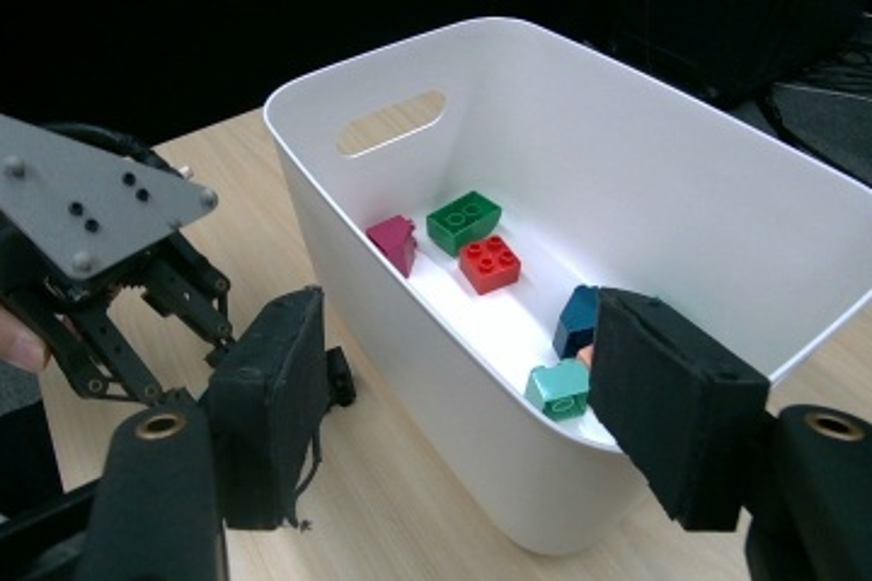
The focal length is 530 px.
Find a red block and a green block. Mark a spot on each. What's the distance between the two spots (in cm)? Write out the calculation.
Red block: at (490, 265), depth ≈ 36.0 cm
Green block: at (461, 223), depth ≈ 38.4 cm
Gap in the image plane ≈ 3.6 cm
Depth gap = 38.4 - 36.0 = 2.4 cm
Total distance = √(gap in the image plane² + depth gap²) = √(3.6² + 2.4²) = 4.3 cm
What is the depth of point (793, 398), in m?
0.316
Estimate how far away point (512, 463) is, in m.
0.190
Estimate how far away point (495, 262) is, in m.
0.361
